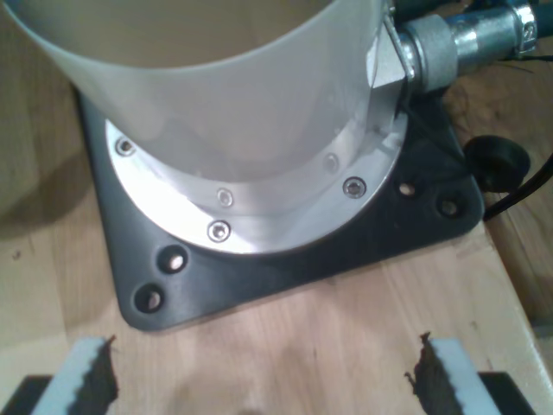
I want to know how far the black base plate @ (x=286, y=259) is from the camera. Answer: 20.5 centimetres.
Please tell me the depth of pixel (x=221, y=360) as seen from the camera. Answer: 20.2 centimetres.
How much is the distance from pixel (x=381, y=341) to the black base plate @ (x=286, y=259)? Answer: 4.7 centimetres.
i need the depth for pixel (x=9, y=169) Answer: 23.5 centimetres.
